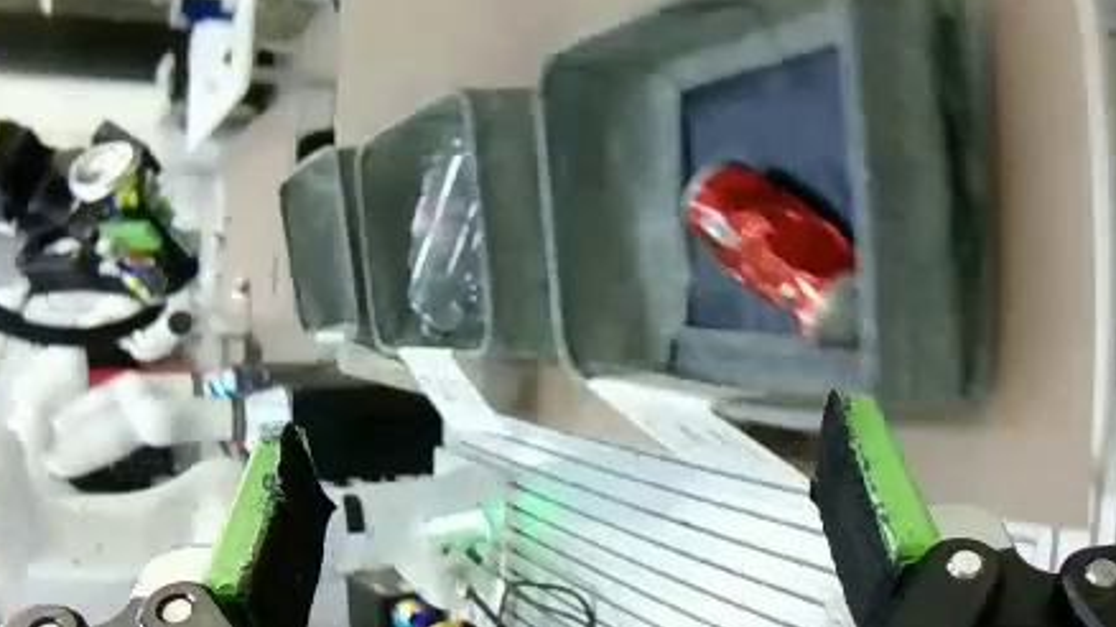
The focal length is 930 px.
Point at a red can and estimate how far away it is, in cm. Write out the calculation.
Location: (765, 235)
Edges: (743, 287), (812, 202)
Size in the image = sqrt((812 - 743)**2 + (287 - 202)**2) = 109 px
Real size ~ 6.2 cm
Depth = focal length * real size / size in the image = 930 * 6.2 / 109 = 52.9 cm
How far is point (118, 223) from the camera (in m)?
0.631
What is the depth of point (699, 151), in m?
0.614
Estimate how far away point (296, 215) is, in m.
1.231
